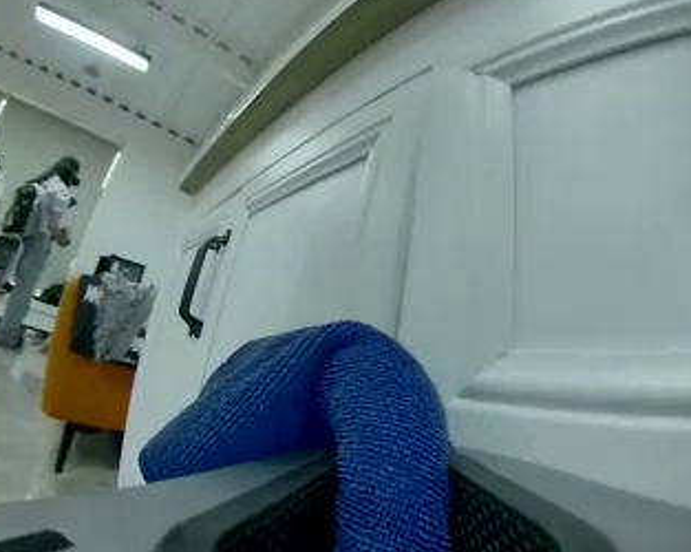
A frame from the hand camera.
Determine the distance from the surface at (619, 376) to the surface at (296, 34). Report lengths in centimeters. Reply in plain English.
I'd say 313 centimetres.
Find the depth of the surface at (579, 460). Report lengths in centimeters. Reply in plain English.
It's about 7 centimetres away.
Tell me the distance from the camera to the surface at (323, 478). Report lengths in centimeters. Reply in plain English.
I'd say 8 centimetres.
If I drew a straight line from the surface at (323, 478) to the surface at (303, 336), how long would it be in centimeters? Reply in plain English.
Approximately 4 centimetres.
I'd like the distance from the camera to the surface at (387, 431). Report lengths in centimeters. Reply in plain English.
About 8 centimetres from the camera.
